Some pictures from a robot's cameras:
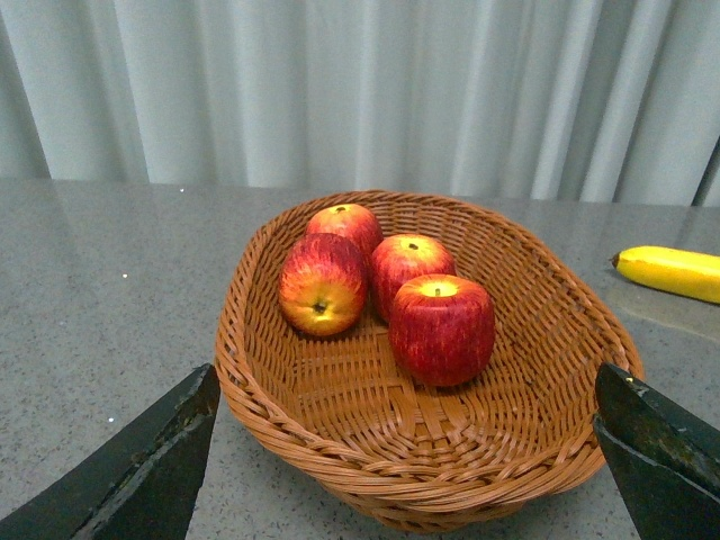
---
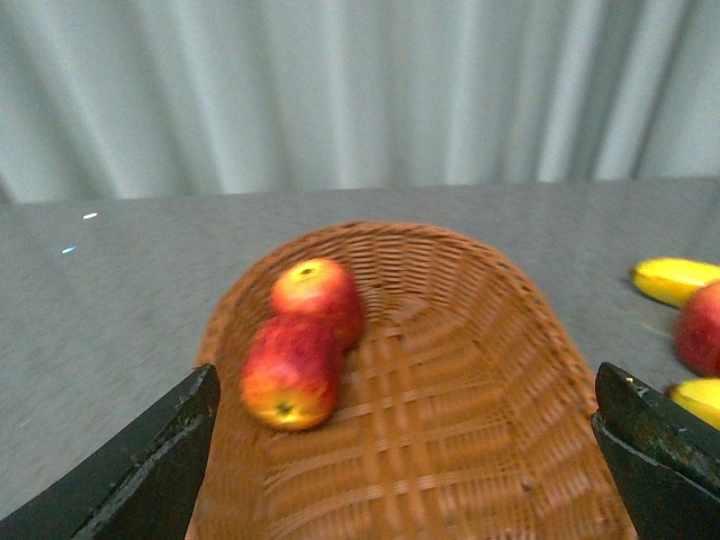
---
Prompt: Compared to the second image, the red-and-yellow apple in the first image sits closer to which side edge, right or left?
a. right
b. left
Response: a

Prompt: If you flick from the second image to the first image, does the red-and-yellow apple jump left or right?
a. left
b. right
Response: b

